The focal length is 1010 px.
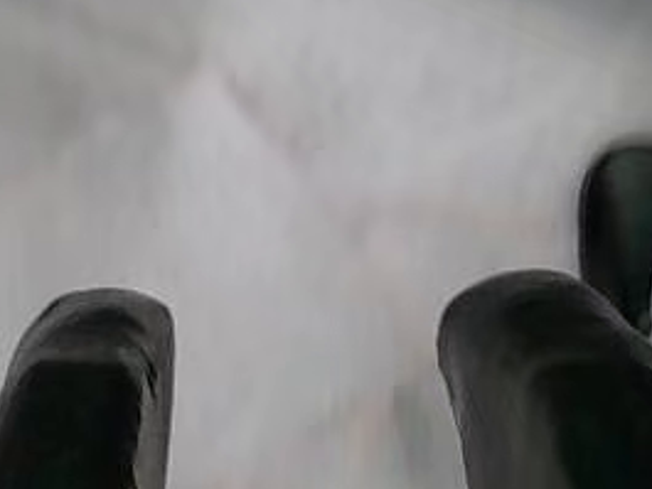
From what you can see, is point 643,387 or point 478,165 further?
point 478,165

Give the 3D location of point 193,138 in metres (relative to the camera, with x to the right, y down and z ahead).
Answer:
(-0.088, -0.069, 0.655)

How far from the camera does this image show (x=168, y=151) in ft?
2.16

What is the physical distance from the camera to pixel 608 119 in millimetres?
621

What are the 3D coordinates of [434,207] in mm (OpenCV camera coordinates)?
(66, -23, 636)

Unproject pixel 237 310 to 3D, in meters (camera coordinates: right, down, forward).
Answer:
(-0.059, 0.044, 0.656)

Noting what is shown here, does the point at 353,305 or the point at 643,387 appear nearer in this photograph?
the point at 643,387

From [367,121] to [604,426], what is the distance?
57.6 cm

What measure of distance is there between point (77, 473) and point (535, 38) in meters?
0.59

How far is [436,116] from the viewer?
0.63 metres

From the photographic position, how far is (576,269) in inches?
24.71

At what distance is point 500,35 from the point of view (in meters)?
0.63

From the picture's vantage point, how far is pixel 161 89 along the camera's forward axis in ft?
2.16

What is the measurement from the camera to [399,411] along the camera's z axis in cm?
64.4

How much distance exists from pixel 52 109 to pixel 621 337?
2.057ft

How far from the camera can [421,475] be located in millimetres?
644

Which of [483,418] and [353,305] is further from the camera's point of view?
[353,305]

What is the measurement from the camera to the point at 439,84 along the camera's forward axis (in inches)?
24.91

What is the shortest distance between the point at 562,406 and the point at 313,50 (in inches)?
23.02

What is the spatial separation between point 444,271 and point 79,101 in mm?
265

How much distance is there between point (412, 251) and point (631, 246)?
12.9cm
